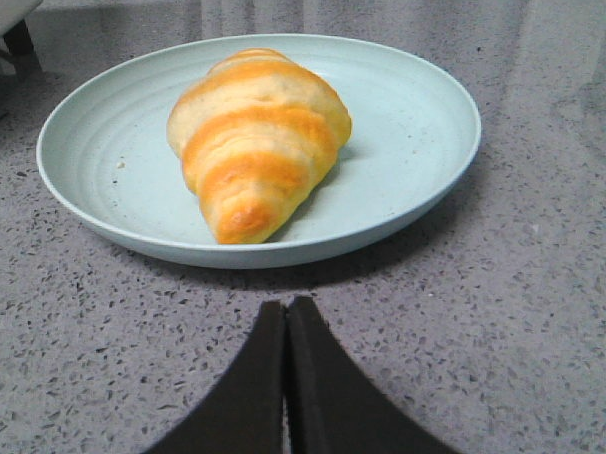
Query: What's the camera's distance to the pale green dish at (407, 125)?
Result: 26.1 cm
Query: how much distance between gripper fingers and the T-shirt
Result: I can't tell, because I don't see any T-shirt.
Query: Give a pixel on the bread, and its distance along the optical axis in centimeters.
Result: (257, 139), 19.4 cm
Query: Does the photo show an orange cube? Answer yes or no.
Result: No
